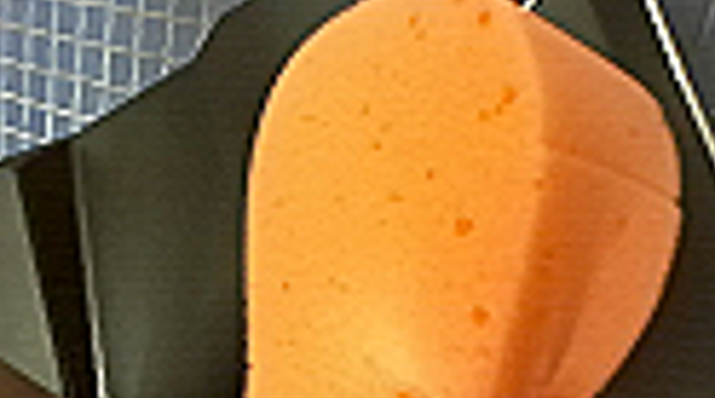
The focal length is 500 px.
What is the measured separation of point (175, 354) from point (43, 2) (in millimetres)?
620

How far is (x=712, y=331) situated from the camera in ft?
0.634

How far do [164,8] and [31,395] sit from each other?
0.548 meters

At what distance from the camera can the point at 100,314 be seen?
393mm

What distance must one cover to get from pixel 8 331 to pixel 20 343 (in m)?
0.016

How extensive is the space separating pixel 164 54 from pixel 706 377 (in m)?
0.650

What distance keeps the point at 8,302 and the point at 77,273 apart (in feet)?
0.179

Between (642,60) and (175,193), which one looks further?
(175,193)

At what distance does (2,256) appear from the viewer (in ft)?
1.309

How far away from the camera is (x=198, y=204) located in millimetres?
353

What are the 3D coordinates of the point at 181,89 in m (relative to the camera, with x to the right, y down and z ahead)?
(-0.127, -0.080, 0.374)

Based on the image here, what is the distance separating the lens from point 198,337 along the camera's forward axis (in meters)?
0.350

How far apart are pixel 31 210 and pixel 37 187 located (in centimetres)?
2.0

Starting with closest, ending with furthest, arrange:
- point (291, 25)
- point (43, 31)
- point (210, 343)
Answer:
point (291, 25), point (210, 343), point (43, 31)

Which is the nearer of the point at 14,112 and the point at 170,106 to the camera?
the point at 170,106

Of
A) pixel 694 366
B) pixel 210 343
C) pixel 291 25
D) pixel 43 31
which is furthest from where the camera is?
pixel 43 31

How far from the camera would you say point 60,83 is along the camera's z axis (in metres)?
0.739

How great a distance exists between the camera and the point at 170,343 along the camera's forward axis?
0.362 m

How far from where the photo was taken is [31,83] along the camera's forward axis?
764mm

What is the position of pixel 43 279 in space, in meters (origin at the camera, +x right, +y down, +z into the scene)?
(-0.231, 0.060, 0.383)

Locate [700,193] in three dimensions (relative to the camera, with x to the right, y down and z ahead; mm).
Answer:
(137, -2, 193)

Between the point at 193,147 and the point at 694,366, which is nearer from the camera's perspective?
the point at 694,366

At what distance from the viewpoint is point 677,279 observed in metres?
0.200
